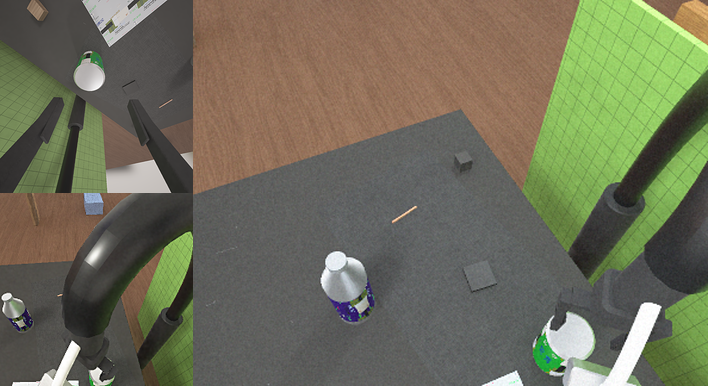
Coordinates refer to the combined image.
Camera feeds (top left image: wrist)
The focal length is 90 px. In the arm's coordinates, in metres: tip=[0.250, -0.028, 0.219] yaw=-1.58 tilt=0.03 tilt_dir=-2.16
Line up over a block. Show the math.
Block: pixel (37, 10)
Going straight down, the gripper lands at: (95, 49)
Gap right in the image ≈ -0.126 m
Gap up in the image ≈ 0.078 m
Image right, in the arm's axes = (cos(yaw), sin(yaw)) = (cos(-1.58), sin(-1.58)) = (-0.009, -1.000)
Image up, in the arm's axes = (-sin(yaw), cos(yaw)) = (1.000, -0.009)
Move = gap right · image right + gap up · image up = -0.126 · (-0.009, -1.000) + 0.078 · (1.000, -0.009) = (0.079, 0.125) m
Goal = tip + move = (0.250, -0.028) + (0.079, 0.125) = (0.329, 0.097) m
Distance to move = √(0.079² + 0.125²) = 0.148 m
Lined up already (within 0.02 m)? 0.148 ≥ 0.02, so no
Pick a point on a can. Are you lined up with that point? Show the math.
Can: pixel (89, 72)
Going straight down, the gripper lands at: (95, 49)
Gap right in the image ≈ -0.012 m
Gap up in the image ≈ -0.023 m
Image right, in the arm's axes = (cos(yaw), sin(yaw)) = (cos(-1.58), sin(-1.58)) = (-0.009, -1.000)
Image up, in the arm's axes = (-sin(yaw), cos(yaw)) = (1.000, -0.009)
Move = gap right · image right + gap up · image up = -0.012 · (-0.009, -1.000) + (-0.023) · (1.000, -0.009) = (-0.023, 0.012) m
Goal = tip + move = (0.250, -0.028) + (-0.023, 0.012) = (0.227, -0.016) m
Distance to move = √((-0.023)² + 0.012²) = 0.026 m
Lined up (within 0.02 m)? 0.026 ≥ 0.02, so no
